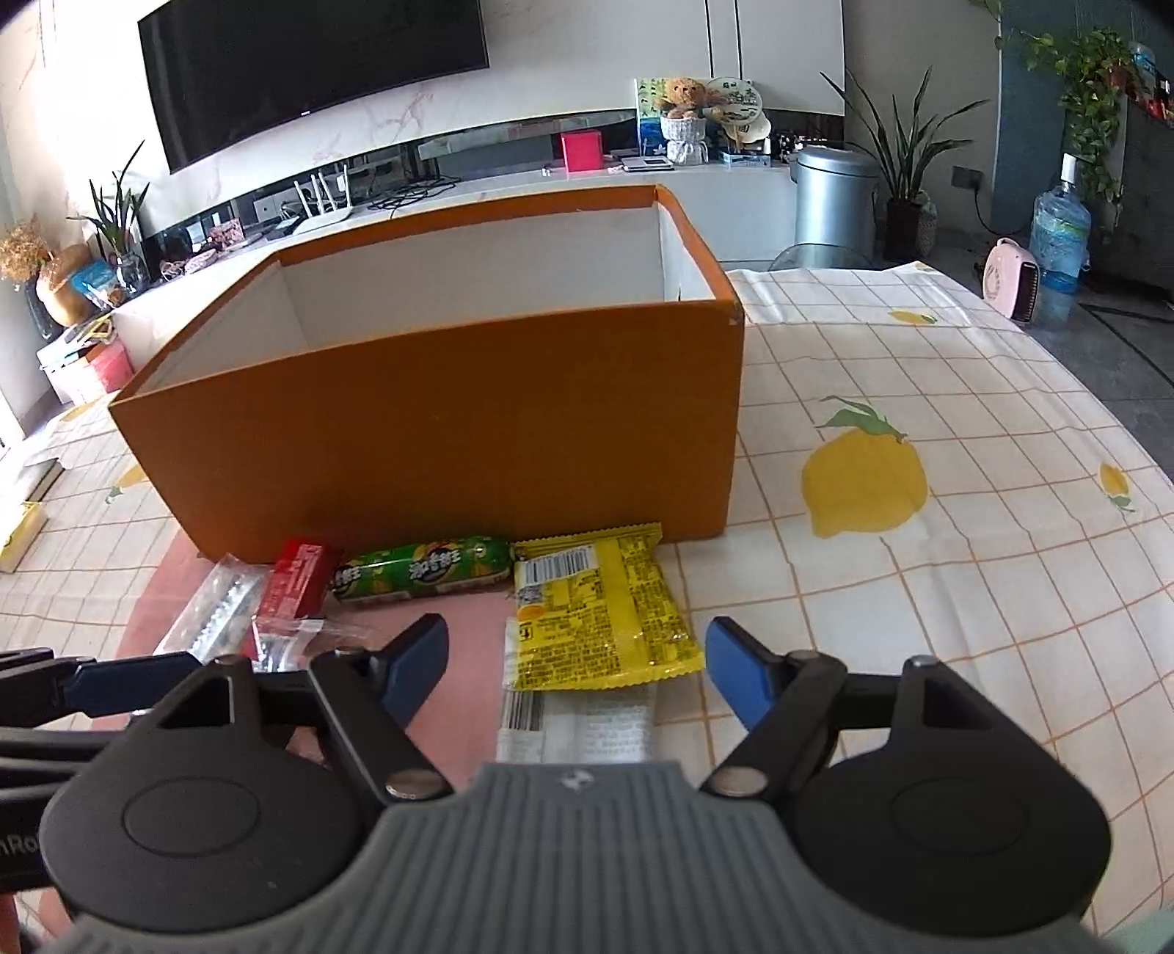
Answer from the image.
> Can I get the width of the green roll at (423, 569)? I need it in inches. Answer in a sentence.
The width across the green roll at (423, 569) works out to 0.9 inches.
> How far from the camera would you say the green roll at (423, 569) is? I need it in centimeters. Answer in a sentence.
Along the camera's viewing axis, the green roll at (423, 569) is 23.2 centimeters out.
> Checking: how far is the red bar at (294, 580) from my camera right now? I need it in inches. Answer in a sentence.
Seen from the camera, the red bar at (294, 580) lies at a depth of 8.6 inches.
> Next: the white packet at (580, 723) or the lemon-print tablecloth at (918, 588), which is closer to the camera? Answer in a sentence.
Depth-wise, of the white packet at (580, 723) and the lemon-print tablecloth at (918, 588), the nearer is the white packet.
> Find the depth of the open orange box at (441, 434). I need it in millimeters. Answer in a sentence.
From the lens, the open orange box at (441, 434) is about 209 millimeters away.
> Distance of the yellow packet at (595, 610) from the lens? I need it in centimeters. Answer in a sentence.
From the viewpoint of this photo, the yellow packet at (595, 610) is 20.4 centimeters away.
